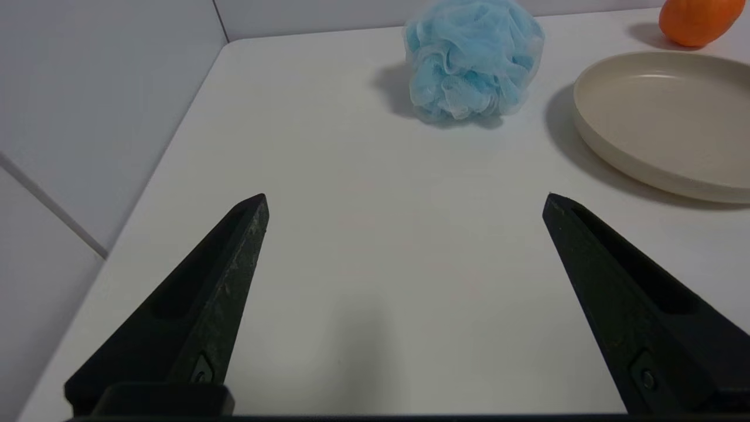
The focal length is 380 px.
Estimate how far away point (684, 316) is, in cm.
7.3
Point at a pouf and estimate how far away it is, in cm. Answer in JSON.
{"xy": [471, 60], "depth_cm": 32.9}
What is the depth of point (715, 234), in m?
0.278
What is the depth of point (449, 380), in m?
0.232
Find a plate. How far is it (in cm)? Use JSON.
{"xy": [662, 117], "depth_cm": 36.0}
